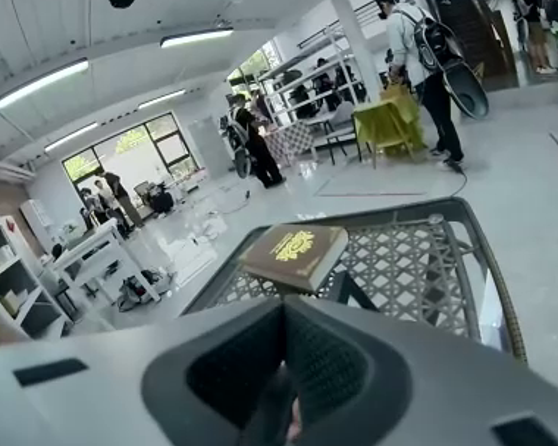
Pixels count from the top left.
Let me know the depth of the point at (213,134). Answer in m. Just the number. 5.08
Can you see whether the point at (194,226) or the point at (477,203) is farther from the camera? point at (194,226)
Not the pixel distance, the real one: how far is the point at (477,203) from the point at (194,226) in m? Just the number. 3.31
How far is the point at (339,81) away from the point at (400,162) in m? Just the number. 1.81
